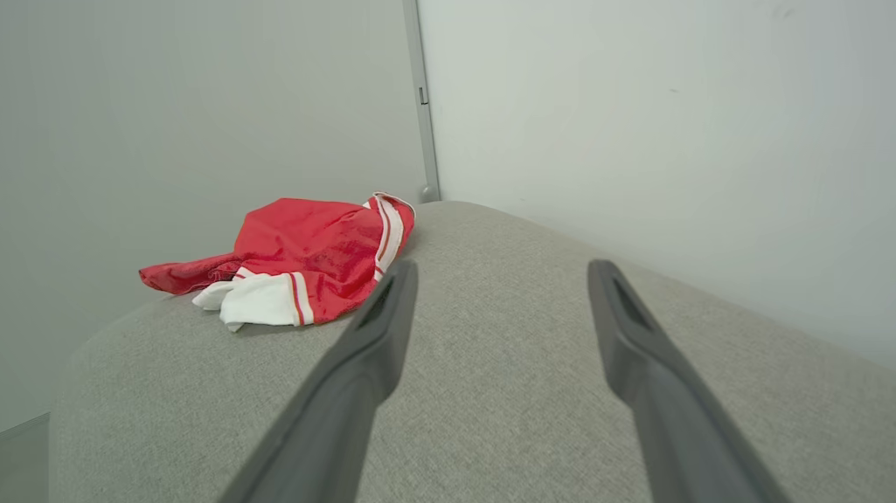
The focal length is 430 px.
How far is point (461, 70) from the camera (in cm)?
82.0
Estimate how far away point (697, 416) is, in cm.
6.6
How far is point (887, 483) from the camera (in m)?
0.232
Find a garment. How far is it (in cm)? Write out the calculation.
Pixel: (317, 249)
Edge pixels: (140, 274), (397, 253)
Apparent size = sqrt((397 - 140)^2 + (274 - 253)^2) = 258 px
True size ≈ 27.9 cm
Distance from the camera = focal length * true size / apparent size = 430 * 27.9 / 258 = 46.5 cm
